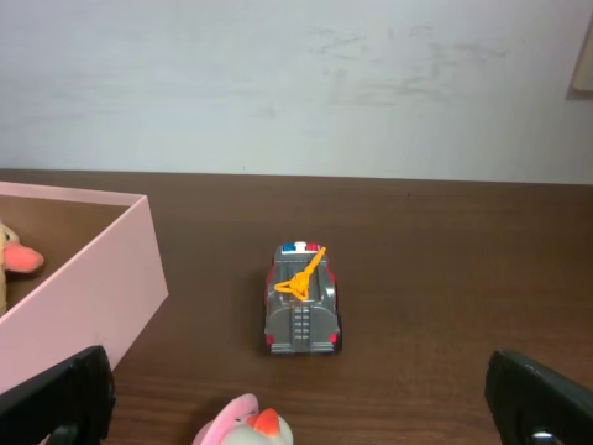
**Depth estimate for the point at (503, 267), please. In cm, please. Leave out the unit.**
41

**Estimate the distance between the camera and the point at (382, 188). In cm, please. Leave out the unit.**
59

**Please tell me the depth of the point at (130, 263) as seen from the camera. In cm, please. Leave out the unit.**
31

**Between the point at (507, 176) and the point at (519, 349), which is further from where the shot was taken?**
point at (507, 176)

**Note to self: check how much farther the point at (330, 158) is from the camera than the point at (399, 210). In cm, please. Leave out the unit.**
8

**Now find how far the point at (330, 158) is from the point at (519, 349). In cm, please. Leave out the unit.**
38

